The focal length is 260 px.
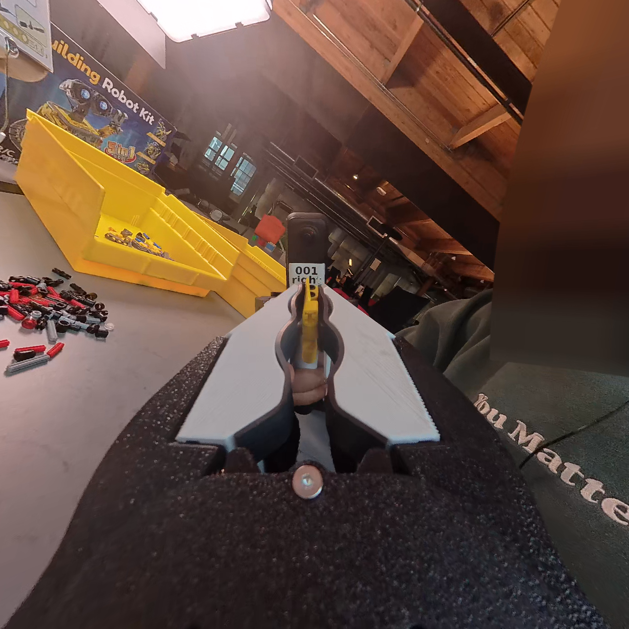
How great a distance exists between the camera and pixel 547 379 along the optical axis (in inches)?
9.72

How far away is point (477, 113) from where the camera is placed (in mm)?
3126

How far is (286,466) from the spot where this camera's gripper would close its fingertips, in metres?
0.177

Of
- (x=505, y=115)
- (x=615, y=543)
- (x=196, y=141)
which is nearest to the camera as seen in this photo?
(x=615, y=543)

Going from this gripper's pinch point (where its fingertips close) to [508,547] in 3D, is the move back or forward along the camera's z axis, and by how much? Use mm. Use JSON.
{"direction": "back", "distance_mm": 109}

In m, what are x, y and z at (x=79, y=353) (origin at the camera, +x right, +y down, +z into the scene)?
(-0.189, 0.032, 0.212)

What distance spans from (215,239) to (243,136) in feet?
15.115

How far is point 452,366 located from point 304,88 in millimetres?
4663

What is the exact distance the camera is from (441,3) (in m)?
2.006

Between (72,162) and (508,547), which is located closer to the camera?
(508,547)

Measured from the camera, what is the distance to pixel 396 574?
0.135ft

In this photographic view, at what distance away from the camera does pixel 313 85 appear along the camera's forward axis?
12.009ft

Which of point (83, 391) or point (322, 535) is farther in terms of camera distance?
point (83, 391)

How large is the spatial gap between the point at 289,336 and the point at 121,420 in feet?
0.548

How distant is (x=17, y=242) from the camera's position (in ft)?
0.929

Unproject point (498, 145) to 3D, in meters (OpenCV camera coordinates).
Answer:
(2.301, -2.117, 3.301)

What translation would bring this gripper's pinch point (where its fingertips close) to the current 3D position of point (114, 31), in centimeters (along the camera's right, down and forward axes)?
(-36.0, -49.6, 32.3)

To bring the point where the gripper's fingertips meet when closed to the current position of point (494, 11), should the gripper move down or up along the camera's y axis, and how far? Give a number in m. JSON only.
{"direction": "up", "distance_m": 2.485}

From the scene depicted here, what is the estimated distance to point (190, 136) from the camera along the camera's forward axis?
3464mm

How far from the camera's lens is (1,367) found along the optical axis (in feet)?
0.553

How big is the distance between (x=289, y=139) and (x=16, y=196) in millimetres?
5143

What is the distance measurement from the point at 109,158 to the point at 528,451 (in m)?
0.706

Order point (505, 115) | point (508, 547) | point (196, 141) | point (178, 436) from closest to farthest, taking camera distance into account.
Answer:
point (508, 547) < point (178, 436) < point (505, 115) < point (196, 141)

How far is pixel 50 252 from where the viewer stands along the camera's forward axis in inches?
12.01

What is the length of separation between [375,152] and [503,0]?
1794 millimetres

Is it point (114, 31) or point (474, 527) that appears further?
point (114, 31)

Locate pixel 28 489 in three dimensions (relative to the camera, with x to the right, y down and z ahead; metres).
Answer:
(-0.140, 0.085, 0.129)
